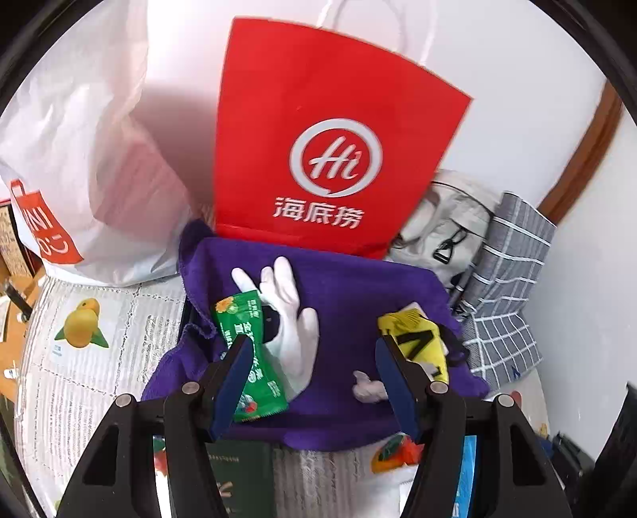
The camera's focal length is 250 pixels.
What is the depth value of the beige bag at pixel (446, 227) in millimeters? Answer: 311
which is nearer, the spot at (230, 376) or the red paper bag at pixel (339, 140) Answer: spot at (230, 376)
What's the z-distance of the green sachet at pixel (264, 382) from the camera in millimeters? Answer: 196
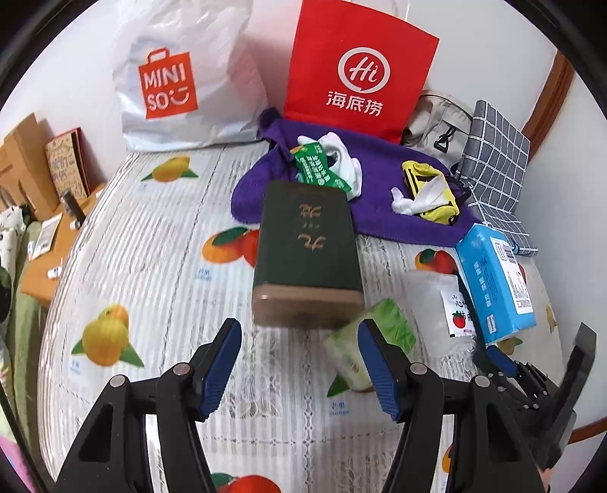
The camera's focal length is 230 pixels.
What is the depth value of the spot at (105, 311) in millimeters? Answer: 168
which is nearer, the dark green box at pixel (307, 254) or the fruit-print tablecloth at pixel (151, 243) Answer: dark green box
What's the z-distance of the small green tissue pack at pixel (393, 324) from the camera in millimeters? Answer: 190
